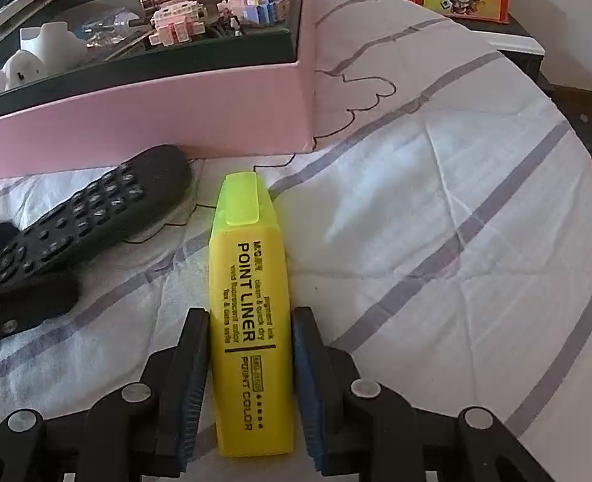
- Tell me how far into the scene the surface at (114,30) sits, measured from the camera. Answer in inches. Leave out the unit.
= 10.8
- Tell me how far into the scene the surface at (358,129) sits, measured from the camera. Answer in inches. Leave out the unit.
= 6.8
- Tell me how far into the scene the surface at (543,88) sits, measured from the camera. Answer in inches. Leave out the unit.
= 34.9
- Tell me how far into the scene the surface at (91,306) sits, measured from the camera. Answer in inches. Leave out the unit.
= 5.2
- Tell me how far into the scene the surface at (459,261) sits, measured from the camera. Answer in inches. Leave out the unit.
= 5.0
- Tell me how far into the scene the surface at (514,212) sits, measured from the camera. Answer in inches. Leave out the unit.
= 5.3
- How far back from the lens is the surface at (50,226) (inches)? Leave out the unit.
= 5.7
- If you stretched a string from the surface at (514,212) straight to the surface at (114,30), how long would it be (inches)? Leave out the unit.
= 13.1
